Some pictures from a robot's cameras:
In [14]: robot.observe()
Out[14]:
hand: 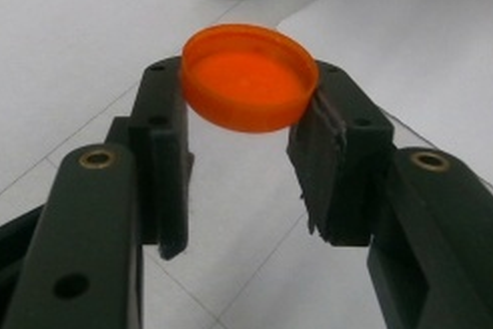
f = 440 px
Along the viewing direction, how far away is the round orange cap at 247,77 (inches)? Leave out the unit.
4.2
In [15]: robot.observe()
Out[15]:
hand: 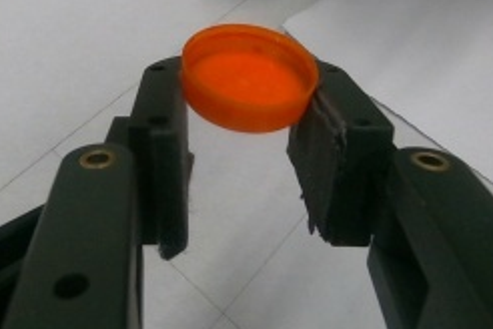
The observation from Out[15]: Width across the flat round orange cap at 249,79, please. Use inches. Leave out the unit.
1.3
